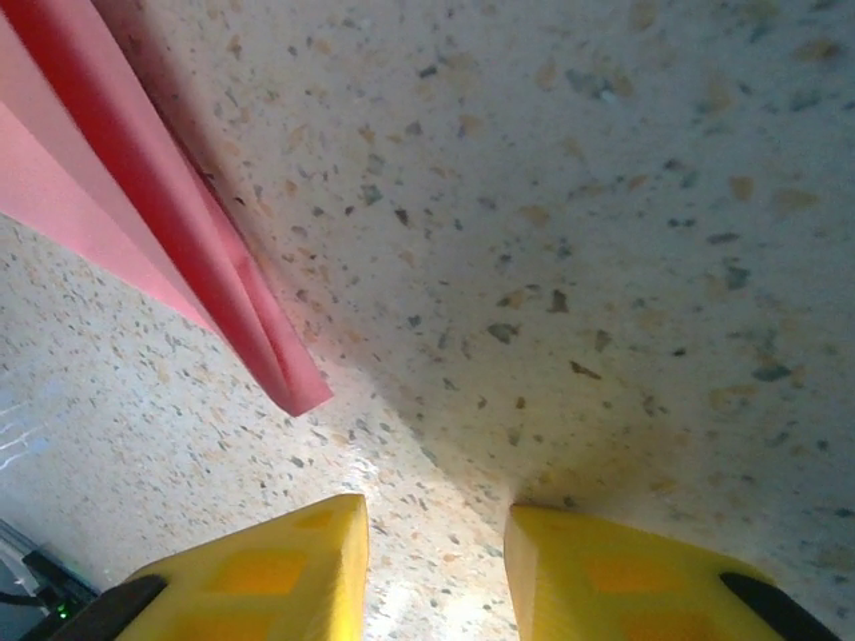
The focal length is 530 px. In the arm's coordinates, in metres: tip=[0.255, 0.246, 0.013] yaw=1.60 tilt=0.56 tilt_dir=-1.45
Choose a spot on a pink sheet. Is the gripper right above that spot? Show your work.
Pink sheet: at (96, 174)
Going straight down, the gripper lands at: (452, 499)
Gap right in the picture ≈ -0.067 m
Gap up in the picture ≈ 0.055 m
Picture right, in the arm's axes = (cos(yaw), sin(yaw)) = (cos(1.60), sin(1.60)) = (-0.029, 1.000)
Picture up, in the arm's axes = (-sin(yaw), cos(yaw)) = (-1.000, -0.029)
Move = gap right × picture right + gap up × picture up = -0.067 × (-0.029, 1.000) + 0.055 × (-1.000, -0.029) = (-0.053, -0.069) m
Target = tip + move = (0.255, 0.246) + (-0.053, -0.069) = (0.202, 0.177) m
Distance to move = √((-0.053)² + (-0.069)²) = 0.087 m
Lined up (within 0.02 m)? 0.087 ≥ 0.02, so no
